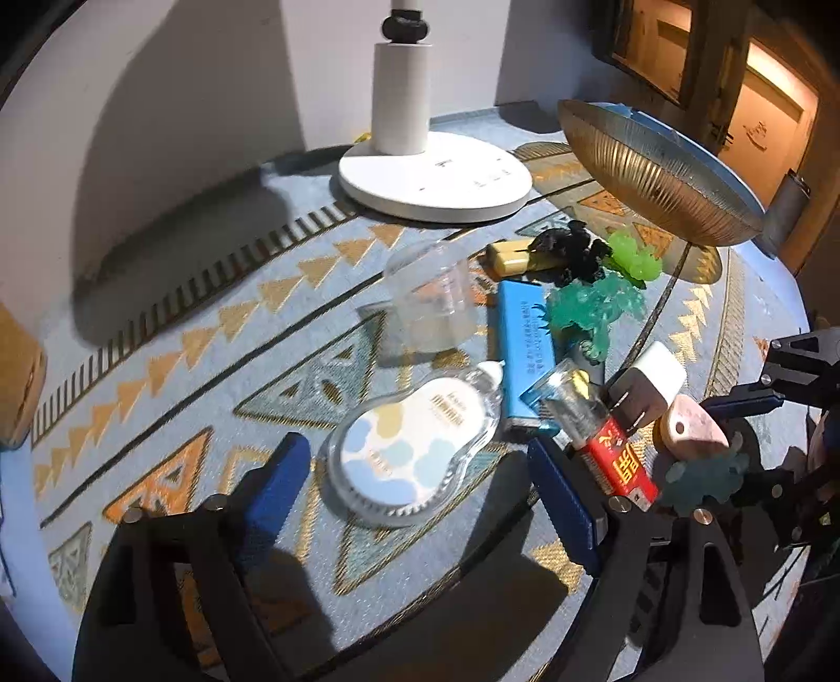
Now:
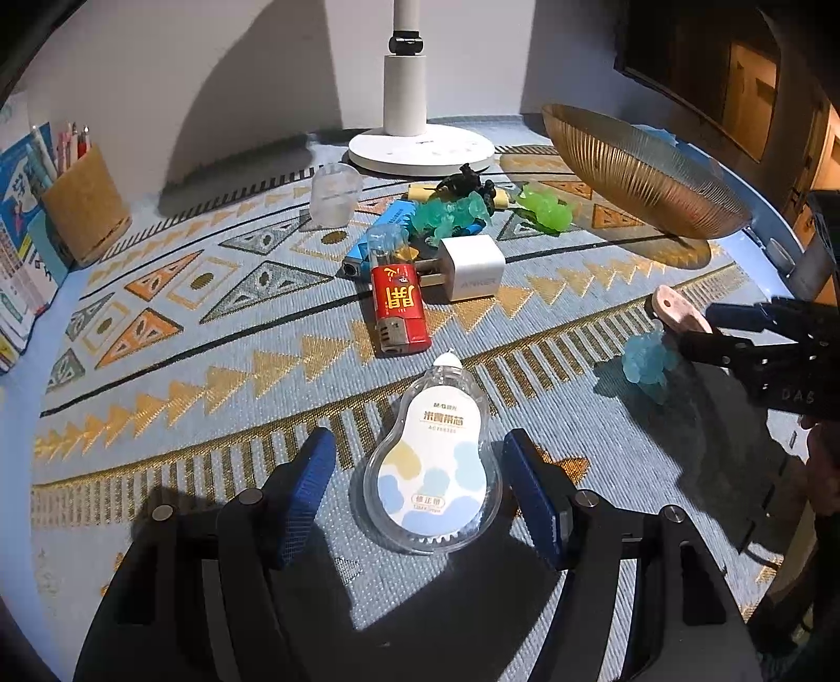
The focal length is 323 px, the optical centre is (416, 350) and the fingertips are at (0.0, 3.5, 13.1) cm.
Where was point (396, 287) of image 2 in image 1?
[619, 456]
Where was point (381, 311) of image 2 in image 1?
[619, 491]
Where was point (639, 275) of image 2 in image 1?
[705, 310]
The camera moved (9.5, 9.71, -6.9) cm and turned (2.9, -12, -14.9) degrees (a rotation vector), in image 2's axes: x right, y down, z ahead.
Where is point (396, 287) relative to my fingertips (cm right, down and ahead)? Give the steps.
Same point in image 1: (619, 456)
Lens distortion: too large to triangulate
Estimated depth ≈ 15.1 cm
Right of the camera = (x − centre x) × depth ÷ focal length = (396 − 416) × 15.1 ÷ 323 = -0.9 cm
Down from the camera = (y − centre y) × depth ÷ focal length = (287 − 350) × 15.1 ÷ 323 = -2.9 cm
Offset = (right, down, depth) − fingertips = (-0.9, -2.9, 15.1) − (0.0, 3.5, 13.1) = (-0.9, -6.4, 2.0) cm
Between the fingers? no
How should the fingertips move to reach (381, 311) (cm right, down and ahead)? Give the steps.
Same point in image 1: (619, 491)
Lens distortion: too large to triangulate
Estimated depth ≈ 14.6 cm
Right of the camera = (x − centre x) × depth ÷ focal length = (381 − 416) × 14.6 ÷ 323 = -1.6 cm
Down from the camera = (y − centre y) × depth ÷ focal length = (311 − 350) × 14.6 ÷ 323 = -1.8 cm
Offset = (right, down, depth) − fingertips = (-1.6, -1.8, 14.6) − (0.0, 3.5, 13.1) = (-1.6, -5.3, 1.5) cm
Between the fingers? no
